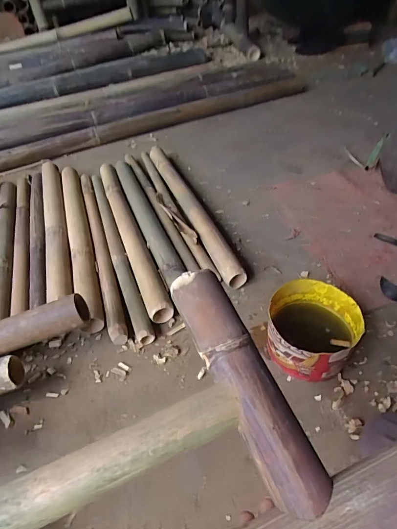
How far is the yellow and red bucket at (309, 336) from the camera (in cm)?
62.1
